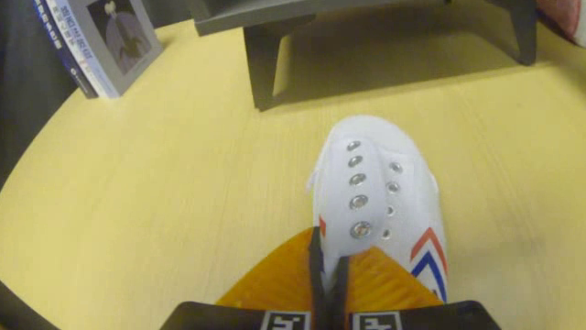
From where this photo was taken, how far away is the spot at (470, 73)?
271 mm

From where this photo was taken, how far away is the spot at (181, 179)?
280 mm

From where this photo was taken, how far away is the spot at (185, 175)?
283 mm

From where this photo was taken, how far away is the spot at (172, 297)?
213 mm

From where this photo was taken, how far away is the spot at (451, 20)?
334 mm

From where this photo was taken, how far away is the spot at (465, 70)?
277 mm

